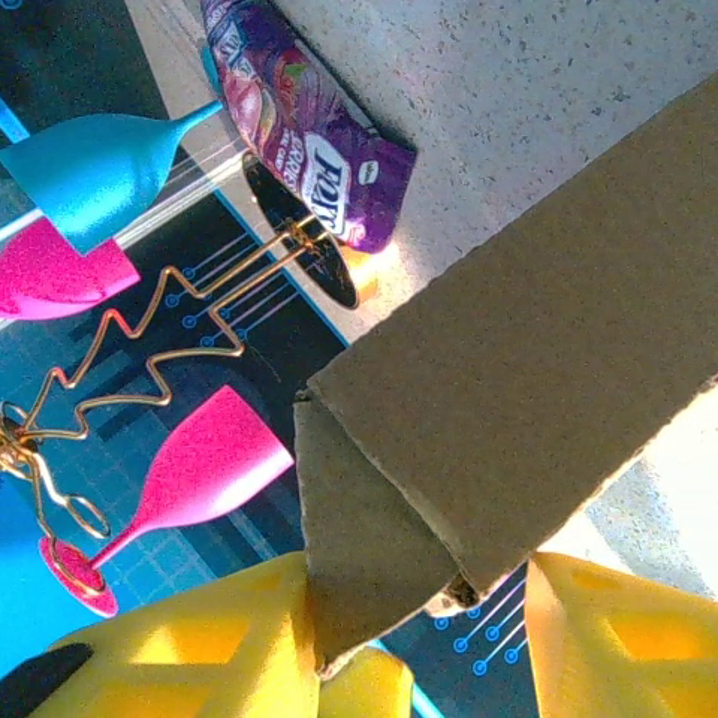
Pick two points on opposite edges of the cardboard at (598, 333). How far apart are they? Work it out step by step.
True span ≈ 3.9 cm
Opposite edges: (512, 225), (667, 421)
Span in pixels = √((667 − 512)² + (421 − 225)²) = 250 px
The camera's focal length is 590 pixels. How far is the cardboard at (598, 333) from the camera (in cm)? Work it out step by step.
Depth = focal length × true span ÷ span in pixels = 590 × 3.9 ÷ 250 = 9.2 cm
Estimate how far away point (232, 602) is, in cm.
7.3
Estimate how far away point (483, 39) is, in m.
0.210
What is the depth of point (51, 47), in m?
0.521
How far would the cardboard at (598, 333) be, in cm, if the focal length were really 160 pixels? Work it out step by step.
Depth = focal length × true span ÷ span in pixels = 160 × 3.9 ÷ 250 = 2.5 cm
